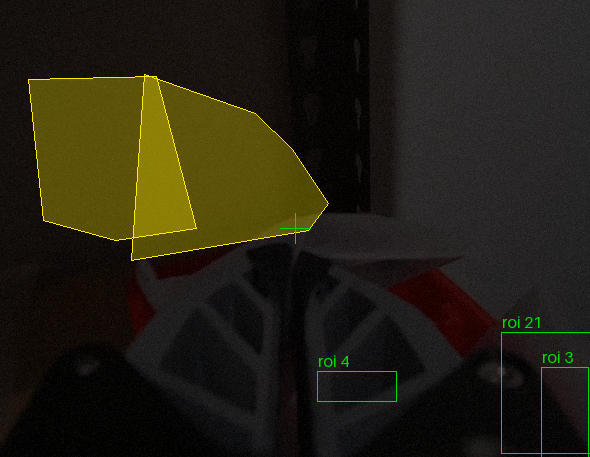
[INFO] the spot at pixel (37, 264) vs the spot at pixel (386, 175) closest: spot at pixel (37, 264)
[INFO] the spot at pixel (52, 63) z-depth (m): 0.277
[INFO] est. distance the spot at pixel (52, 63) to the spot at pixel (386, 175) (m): 0.249
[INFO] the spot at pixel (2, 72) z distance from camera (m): 0.269
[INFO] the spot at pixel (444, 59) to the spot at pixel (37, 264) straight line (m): 0.299
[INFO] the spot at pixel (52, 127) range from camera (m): 0.294
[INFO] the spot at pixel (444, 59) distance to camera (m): 0.373
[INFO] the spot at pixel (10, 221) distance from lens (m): 0.313
